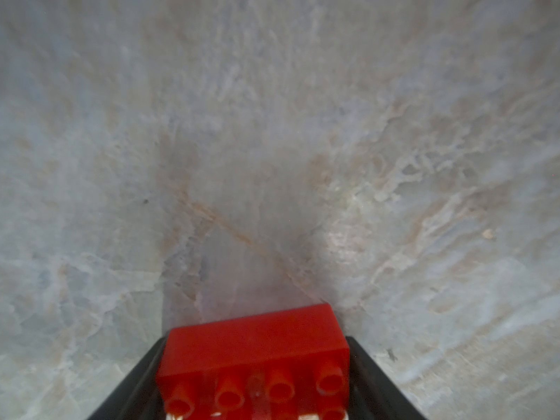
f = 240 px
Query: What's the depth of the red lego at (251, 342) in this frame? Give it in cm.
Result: about 8.0cm
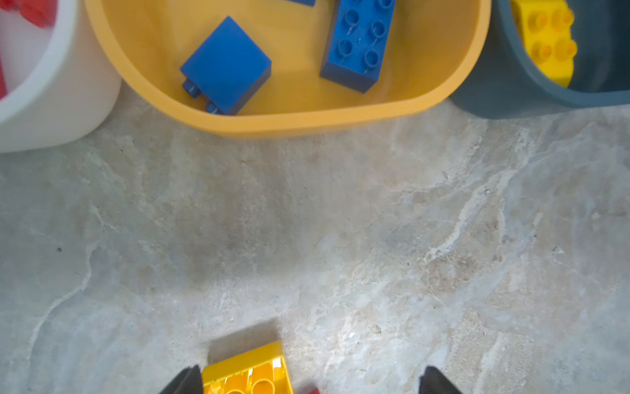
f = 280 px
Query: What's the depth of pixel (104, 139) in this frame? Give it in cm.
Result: about 16.1cm
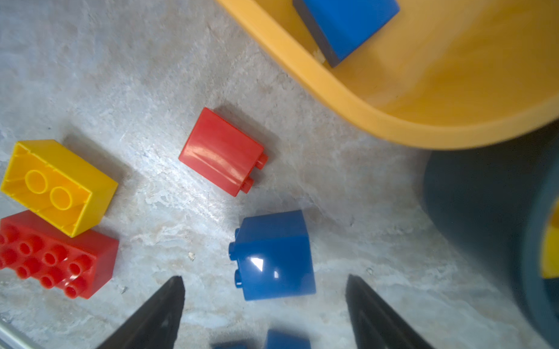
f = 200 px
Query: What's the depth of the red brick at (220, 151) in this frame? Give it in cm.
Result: about 10.9cm
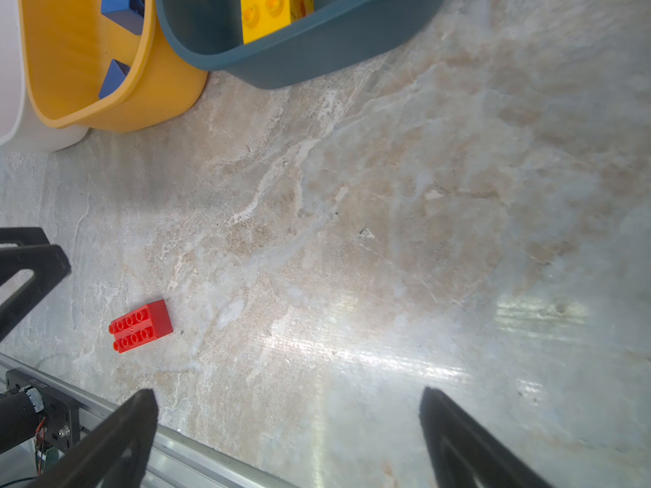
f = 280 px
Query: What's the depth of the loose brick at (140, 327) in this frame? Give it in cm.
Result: about 24.1cm
